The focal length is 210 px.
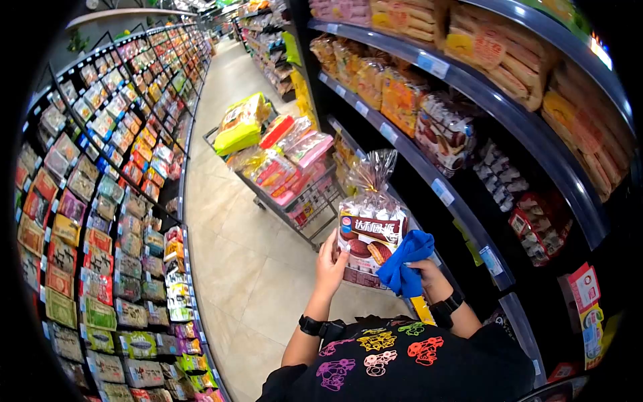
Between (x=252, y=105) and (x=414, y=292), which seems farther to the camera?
(x=252, y=105)

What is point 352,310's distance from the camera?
1248 millimetres

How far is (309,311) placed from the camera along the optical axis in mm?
379

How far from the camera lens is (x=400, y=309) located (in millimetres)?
1179

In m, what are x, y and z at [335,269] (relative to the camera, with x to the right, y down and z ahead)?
(0.013, 0.136, 0.396)

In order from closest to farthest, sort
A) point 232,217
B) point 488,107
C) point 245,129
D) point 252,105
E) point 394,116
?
point 488,107 < point 394,116 < point 245,129 < point 252,105 < point 232,217

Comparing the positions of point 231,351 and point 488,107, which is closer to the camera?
point 488,107

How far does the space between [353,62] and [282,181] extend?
576mm

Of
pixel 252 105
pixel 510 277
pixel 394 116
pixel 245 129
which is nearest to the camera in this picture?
pixel 510 277

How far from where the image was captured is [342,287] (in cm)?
136.2

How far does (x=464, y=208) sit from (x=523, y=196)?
169 millimetres

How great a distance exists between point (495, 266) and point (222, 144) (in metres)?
1.033

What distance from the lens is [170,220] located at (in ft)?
6.180

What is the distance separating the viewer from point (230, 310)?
135.9cm

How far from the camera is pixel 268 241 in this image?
1.633m

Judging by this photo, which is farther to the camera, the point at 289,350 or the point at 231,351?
the point at 231,351

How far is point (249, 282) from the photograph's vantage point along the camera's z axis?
4.833 feet

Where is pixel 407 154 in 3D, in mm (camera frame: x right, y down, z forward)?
(239, -140, 584)

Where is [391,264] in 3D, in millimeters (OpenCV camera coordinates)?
(120, 123, 372)

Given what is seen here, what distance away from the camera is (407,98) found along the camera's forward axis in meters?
0.484

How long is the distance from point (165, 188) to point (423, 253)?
8.979 feet

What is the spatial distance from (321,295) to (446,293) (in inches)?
10.81

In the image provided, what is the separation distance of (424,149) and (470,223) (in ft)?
0.779
